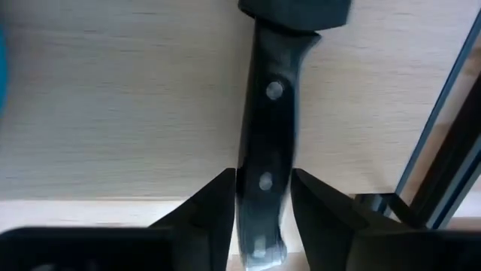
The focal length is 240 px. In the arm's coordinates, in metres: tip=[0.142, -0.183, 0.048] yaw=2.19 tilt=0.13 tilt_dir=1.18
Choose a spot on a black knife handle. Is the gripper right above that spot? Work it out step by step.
Black knife handle: at (264, 143)
Where the gripper would land: (264, 178)
Error right in the image ~ -0.002 m
Error up in the image ~ 0.021 m
Image right, in the arm's axes = (cos(yaw), sin(yaw)) = (cos(2.19), sin(2.19)) = (-0.580, 0.814)
Image up, in the arm's axes = (-sin(yaw), cos(yaw)) = (-0.814, -0.580)
Move = error right * image right + error up * image up = -0.002 * (-0.580, 0.814) + 0.021 * (-0.814, -0.580) = (-0.016, -0.014) m
Target = tip + move = (0.142, -0.183) + (-0.016, -0.014) = (0.126, -0.197) m
Distance to move = sqrt((-0.016)**2 + (-0.014)**2) = 0.021 m
Lined up (within 0.02 m)? 0.021 >= 0.02, so no
